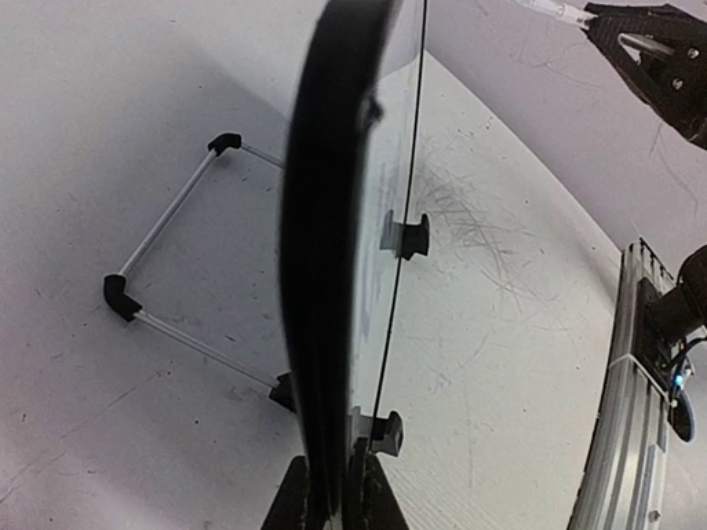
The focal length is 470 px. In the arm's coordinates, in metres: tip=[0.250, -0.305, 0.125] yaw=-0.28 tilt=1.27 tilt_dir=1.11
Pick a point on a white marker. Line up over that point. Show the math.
White marker: pixel (562, 13)
Where the gripper would land: (197, 526)
Gap right in the picture ≈ 0.088 m
Gap up in the picture ≈ 0.204 m
Picture right, in the arm's axes = (cos(yaw), sin(yaw)) = (cos(-0.28), sin(-0.28)) = (0.961, -0.276)
Picture up, in the arm's axes = (-sin(yaw), cos(yaw)) = (0.276, 0.961)
Move = gap right × picture right + gap up × picture up = 0.088 × (0.961, -0.276) + 0.204 × (0.276, 0.961) = (0.141, 0.172) m
New position = tip + move = (0.250, -0.305) + (0.141, 0.172) = (0.391, -0.133) m
Distance to move = √(0.141² + 0.172²) = 0.222 m
Lined up already (within 0.02 m)? 0.222 ≥ 0.02, so no
